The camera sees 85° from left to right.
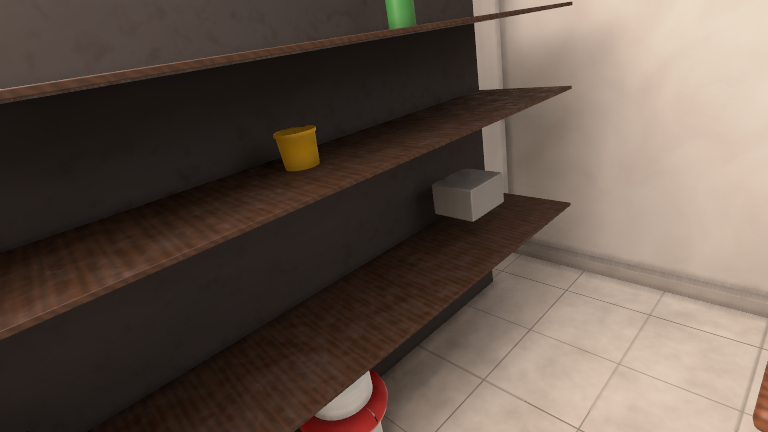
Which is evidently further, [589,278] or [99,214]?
[589,278]

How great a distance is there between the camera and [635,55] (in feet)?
5.911

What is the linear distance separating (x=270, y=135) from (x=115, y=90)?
1.337 ft

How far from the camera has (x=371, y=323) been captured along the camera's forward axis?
4.185ft

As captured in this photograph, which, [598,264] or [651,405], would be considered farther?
[598,264]

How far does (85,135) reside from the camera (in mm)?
951

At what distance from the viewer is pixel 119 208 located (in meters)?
1.023

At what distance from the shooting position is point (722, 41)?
1.585 meters

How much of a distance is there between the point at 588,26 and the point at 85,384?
7.415 feet

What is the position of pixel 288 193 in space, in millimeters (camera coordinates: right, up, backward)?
(-215, 51, -942)

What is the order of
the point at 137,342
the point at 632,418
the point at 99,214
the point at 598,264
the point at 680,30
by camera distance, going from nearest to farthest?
the point at 99,214, the point at 137,342, the point at 632,418, the point at 680,30, the point at 598,264

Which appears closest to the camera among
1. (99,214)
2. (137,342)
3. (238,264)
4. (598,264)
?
(99,214)

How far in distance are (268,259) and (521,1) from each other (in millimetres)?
1741

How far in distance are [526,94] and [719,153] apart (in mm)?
859

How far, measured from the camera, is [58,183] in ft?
3.060

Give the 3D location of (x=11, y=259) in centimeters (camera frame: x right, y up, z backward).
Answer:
(-74.5, -8.7, -83.6)

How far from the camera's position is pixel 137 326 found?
1.098 meters

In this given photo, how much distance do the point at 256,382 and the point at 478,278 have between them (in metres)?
0.760

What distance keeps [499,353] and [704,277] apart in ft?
3.393

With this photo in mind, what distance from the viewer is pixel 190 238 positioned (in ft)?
2.564

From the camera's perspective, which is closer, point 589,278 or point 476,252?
point 476,252

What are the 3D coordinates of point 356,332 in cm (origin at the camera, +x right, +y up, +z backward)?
(-8.2, -34.7, -124.7)

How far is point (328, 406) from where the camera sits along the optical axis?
130.5 cm
